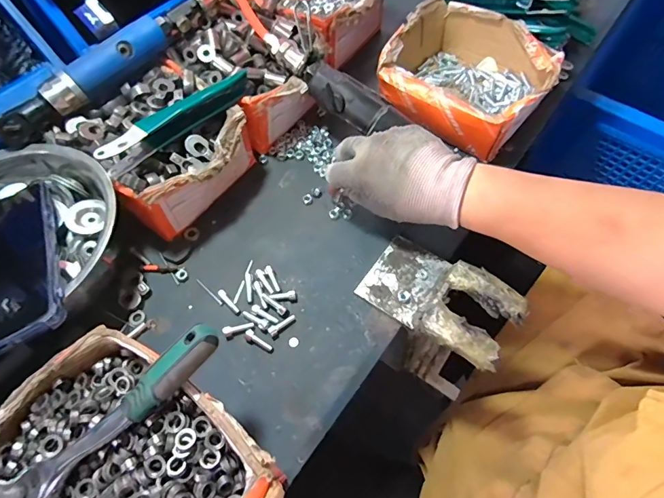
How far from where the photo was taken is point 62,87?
14.49 inches

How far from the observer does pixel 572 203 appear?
30.9 cm

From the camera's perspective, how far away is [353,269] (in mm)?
388

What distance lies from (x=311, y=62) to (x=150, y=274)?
0.26 m

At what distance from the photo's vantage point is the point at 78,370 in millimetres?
290

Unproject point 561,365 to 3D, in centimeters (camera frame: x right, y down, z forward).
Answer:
(24.9, 12.5, 44.8)

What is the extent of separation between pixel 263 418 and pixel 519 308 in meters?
0.22

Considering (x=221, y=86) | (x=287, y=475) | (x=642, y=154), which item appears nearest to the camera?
(x=287, y=475)

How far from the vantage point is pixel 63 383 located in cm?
28.4

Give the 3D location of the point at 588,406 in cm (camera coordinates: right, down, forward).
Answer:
(23.5, 14.2, 37.8)

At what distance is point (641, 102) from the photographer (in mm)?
1006

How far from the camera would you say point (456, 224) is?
1.107 ft

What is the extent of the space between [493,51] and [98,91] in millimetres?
439

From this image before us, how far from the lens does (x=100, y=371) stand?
0.29 m

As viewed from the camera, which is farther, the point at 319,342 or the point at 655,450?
the point at 319,342

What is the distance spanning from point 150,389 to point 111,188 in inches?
7.34

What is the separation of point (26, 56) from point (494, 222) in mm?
538

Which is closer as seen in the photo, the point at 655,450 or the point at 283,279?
the point at 655,450

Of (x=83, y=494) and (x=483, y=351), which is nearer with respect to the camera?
(x=83, y=494)

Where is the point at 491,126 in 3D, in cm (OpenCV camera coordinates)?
(15.7, -12.1, 39.5)

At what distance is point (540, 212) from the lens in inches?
12.36

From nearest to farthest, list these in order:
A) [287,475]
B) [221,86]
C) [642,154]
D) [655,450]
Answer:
[655,450] → [287,475] → [221,86] → [642,154]

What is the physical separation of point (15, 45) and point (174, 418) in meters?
0.46
